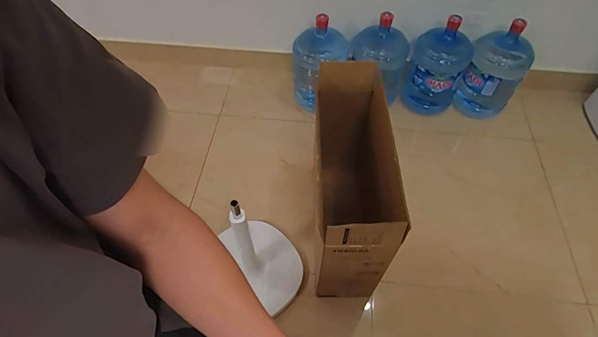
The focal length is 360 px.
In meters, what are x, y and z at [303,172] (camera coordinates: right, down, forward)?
(0.020, 0.018, 1.722)

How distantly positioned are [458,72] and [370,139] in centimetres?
59.2

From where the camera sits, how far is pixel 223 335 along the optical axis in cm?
38.1

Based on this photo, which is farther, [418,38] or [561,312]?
[418,38]

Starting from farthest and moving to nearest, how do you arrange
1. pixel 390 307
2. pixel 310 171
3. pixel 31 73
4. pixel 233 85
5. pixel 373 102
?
pixel 233 85 > pixel 310 171 > pixel 390 307 > pixel 373 102 > pixel 31 73

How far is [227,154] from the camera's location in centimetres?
188.0

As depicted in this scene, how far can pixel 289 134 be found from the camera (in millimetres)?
1811

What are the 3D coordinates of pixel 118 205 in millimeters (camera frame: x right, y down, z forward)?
(-160, 33, 318)

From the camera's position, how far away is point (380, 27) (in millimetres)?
1588

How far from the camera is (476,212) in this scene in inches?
63.58

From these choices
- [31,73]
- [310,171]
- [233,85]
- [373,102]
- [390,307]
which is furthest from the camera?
[233,85]

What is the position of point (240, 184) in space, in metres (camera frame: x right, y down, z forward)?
(-0.306, 0.085, 1.875)

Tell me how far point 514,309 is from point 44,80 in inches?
62.06

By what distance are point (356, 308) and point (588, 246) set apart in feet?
3.360

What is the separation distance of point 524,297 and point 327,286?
0.759m

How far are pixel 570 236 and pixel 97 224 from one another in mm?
1802

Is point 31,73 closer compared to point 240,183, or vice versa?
point 31,73

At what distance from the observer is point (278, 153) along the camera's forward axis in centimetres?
178.2

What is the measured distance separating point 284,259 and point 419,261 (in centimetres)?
56.6

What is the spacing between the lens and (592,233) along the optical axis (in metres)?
1.523

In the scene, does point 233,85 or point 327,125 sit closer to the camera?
point 327,125

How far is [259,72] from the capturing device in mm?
1937

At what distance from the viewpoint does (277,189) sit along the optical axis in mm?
1809
